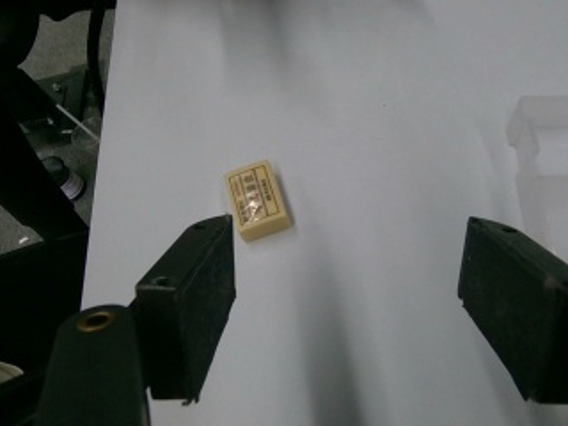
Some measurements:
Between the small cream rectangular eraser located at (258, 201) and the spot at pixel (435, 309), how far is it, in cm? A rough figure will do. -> Approx. 9 cm.
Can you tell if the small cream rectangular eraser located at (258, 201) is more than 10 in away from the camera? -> No.
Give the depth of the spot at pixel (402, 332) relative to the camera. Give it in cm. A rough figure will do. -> Approx. 15 cm.
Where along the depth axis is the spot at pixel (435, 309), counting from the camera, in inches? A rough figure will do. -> Approx. 6 in.
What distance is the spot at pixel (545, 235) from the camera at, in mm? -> Approx. 146 mm.
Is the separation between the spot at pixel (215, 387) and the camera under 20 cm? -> Yes.
